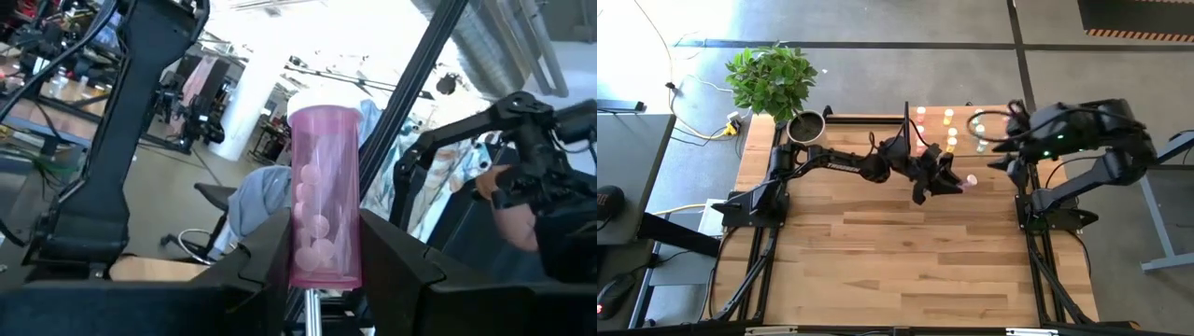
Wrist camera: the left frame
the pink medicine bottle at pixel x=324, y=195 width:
2.2 cm.
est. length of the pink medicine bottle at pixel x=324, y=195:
5.8 cm.
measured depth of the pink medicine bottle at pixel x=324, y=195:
9.5 cm.
